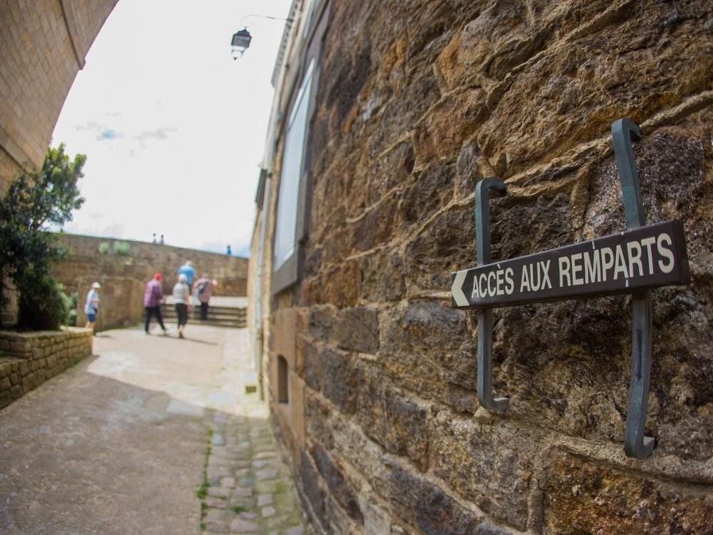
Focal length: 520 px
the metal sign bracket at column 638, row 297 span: 45.2 centimeters
